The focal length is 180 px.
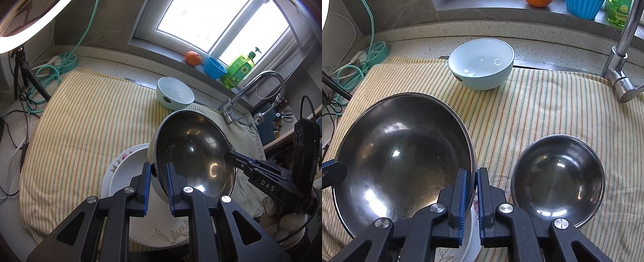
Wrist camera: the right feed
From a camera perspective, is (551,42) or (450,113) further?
(551,42)

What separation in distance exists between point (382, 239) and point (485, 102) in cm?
26.3

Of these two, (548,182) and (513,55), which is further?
(513,55)

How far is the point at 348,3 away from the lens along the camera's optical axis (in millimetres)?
365

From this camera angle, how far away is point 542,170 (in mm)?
211

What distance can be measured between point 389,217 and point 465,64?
265mm

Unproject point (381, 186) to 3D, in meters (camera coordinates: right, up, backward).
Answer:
(-0.102, -0.057, -0.153)

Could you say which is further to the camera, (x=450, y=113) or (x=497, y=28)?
(x=497, y=28)

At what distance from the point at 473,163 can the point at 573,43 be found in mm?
435

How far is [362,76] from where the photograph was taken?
44.0 cm

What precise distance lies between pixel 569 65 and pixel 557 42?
8.6cm

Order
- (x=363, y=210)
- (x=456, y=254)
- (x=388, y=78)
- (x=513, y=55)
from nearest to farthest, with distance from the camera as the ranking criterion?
(x=363, y=210) → (x=456, y=254) → (x=513, y=55) → (x=388, y=78)

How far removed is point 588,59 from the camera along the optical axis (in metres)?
0.365

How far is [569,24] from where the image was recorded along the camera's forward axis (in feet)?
1.144

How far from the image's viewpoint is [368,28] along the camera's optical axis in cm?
47.7

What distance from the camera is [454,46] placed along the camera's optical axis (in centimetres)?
43.9

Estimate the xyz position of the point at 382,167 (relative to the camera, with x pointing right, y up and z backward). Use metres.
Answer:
(-0.103, -0.039, -0.162)

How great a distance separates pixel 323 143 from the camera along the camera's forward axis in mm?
347

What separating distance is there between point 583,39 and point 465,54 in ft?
1.015

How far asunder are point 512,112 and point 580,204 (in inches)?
6.66

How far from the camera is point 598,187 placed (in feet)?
0.548

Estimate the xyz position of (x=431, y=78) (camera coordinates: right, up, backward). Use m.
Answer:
(-0.103, 0.105, -0.342)

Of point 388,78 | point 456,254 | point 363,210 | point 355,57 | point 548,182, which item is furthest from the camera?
point 355,57
